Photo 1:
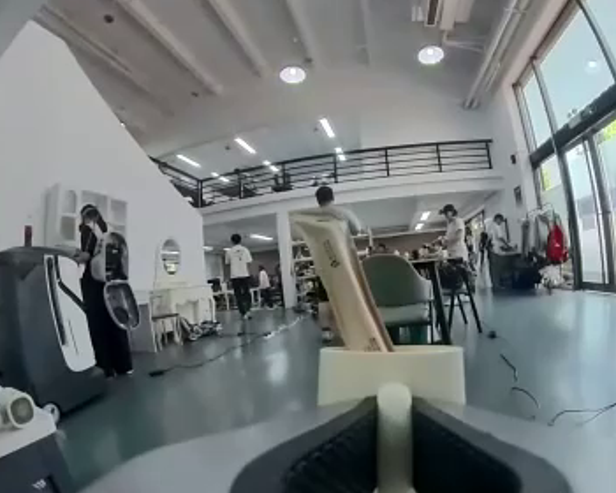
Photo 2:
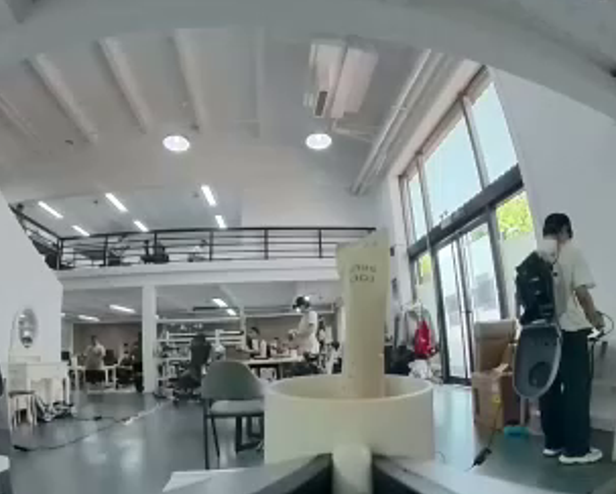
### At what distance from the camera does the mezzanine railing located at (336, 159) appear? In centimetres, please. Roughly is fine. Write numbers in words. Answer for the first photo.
six hundred eighty-nine centimetres

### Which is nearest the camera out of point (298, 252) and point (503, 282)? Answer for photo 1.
point (503, 282)

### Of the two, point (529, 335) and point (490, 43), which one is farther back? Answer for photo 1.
point (490, 43)

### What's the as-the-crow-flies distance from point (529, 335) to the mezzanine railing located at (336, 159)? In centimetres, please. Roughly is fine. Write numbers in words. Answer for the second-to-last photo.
six hundred eighteen centimetres

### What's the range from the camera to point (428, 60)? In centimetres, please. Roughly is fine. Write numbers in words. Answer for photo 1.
four hundred sixty-two centimetres

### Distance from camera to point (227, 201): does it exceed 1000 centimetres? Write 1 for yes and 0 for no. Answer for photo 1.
0

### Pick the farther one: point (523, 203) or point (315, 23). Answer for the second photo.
point (523, 203)

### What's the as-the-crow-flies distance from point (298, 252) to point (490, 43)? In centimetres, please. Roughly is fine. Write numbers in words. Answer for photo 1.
six hundred sixty-eight centimetres

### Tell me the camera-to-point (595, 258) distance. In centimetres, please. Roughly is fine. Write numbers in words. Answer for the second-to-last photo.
two hundred thirty-eight centimetres

